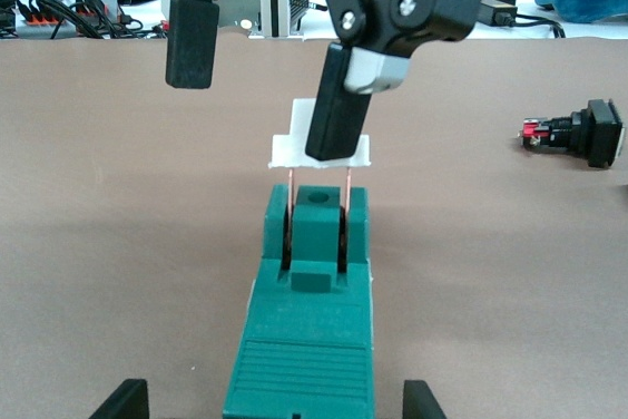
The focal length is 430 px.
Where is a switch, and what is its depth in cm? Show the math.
Position in the image: (304, 344)
Opposite edges: (243, 325), (372, 332)
Size in pixels = √((372 − 243)² + (332 − 325)²) = 129 px
Actual size ≈ 4.3 cm
Depth = focal length × actual size / size in pixels = 430 × 4.3 / 129 = 14.3 cm
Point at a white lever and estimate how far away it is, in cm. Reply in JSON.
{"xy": [287, 138], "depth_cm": 18.1}
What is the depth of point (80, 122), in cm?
38.3
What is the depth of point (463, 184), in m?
0.29
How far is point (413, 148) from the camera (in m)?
0.34
